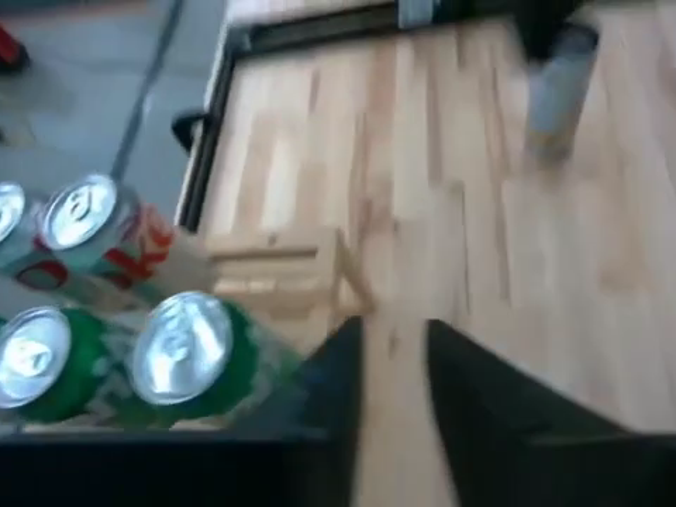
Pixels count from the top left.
From the lens, the red-and-silver Diet Coke can at column 96, row 224 is about 0.278 m away.
The range from the camera to the spot at column 83, row 403 is 0.249 m.
The estimated depth of the spot at column 621, row 402 from the camera is 0.408 m.
In this photo, of the spot at column 621, row 288 and the spot at column 499, row 444, the one closer to the camera is the spot at column 499, row 444.
Measured from the camera, the spot at column 659, row 483 is 0.035 m away.
Looking at the spot at column 213, row 355 and the spot at column 76, row 464, the camera sits closer to the spot at column 76, row 464.
The segment joining the spot at column 621, row 288 and the red-and-silver Diet Coke can at column 96, row 224 has a length of 0.470 m.
